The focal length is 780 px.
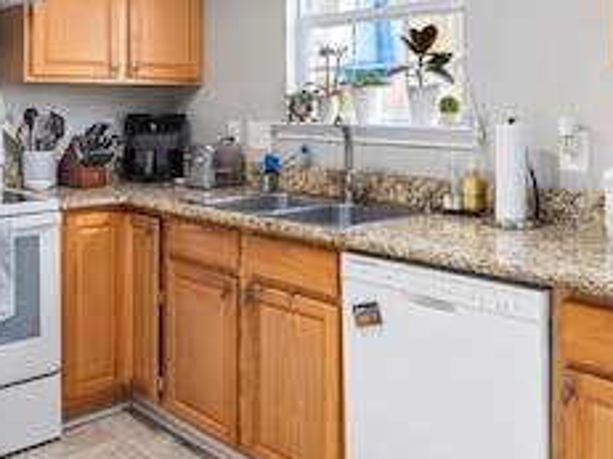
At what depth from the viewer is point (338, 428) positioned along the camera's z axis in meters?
2.41

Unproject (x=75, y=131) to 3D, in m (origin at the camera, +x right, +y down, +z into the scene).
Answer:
(-1.09, -0.47, 3.60)

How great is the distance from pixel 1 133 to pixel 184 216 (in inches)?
41.7

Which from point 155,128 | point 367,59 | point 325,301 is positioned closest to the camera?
point 325,301

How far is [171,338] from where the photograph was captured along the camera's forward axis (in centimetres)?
304

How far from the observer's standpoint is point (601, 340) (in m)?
1.74

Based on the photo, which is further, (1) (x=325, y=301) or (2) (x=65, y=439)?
(2) (x=65, y=439)

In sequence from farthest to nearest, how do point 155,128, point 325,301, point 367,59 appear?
1. point 155,128
2. point 367,59
3. point 325,301

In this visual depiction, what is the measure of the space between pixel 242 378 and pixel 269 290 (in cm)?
35

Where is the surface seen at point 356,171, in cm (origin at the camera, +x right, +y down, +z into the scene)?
(19, -24, 302)

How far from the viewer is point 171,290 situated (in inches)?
119

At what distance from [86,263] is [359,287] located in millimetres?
1354

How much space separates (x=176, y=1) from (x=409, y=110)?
1.39m

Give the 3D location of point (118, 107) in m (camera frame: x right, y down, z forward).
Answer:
(-0.92, -0.61, 3.73)

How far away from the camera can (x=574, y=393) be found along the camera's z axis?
180 centimetres

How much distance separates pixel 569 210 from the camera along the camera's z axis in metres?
2.36

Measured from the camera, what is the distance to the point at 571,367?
5.89ft

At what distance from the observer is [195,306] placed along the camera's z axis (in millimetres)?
2897

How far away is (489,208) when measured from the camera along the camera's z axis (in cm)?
256

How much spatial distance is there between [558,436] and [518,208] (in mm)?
694

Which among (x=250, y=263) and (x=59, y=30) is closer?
(x=250, y=263)

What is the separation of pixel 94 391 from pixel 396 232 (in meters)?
1.58
